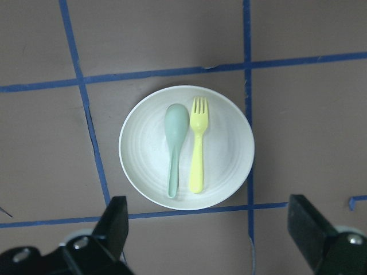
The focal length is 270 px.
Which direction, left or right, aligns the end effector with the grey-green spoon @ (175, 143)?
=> left
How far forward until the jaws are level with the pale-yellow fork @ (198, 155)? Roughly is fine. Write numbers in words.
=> twenty-five centimetres
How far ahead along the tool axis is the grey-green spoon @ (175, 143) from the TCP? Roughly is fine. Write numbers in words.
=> twenty-four centimetres
